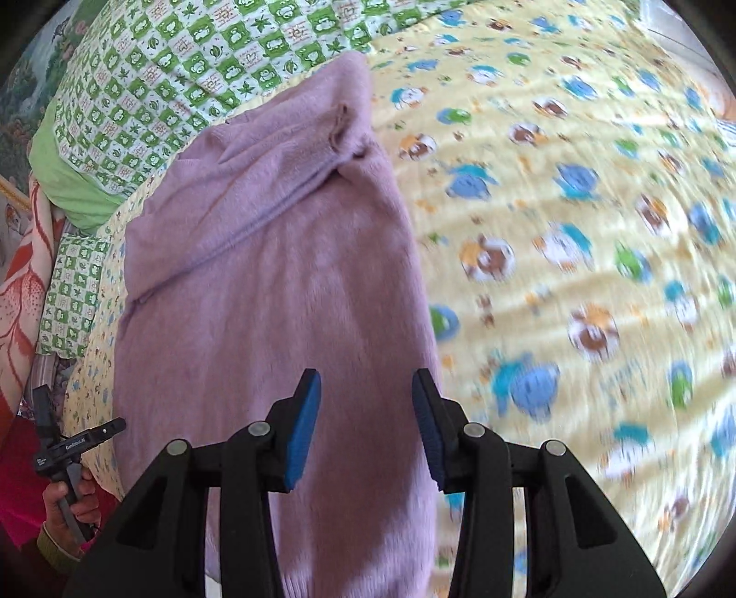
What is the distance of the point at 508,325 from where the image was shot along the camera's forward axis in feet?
0.419

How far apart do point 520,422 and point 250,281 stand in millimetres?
216

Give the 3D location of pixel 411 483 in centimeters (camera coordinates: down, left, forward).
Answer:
(8.0, -2.0, 10.9)

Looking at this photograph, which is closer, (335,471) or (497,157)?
(335,471)

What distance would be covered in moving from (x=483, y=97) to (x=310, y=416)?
0.840ft

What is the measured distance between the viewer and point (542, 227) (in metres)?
0.135

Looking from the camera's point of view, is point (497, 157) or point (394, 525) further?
point (497, 157)

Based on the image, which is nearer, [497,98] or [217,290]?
[497,98]

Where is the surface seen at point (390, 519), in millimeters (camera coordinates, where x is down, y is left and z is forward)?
(100, -11, 105)

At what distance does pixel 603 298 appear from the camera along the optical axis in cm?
10.8

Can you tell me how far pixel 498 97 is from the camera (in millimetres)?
170

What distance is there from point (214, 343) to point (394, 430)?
0.174 metres

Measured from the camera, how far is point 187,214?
28.6cm

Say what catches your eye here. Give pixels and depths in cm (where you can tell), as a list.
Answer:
- green checkered blanket [184,69]
- green checkered pillow [69,295]
- sweater [276,276]: 20.9 cm
- quilt [575,253]: 12.2 cm
- red-and-white patterned blanket [23,276]

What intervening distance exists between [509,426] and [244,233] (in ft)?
0.850

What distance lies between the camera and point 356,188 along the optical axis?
0.645ft

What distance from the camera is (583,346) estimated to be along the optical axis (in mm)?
106

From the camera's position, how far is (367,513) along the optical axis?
11.3 centimetres
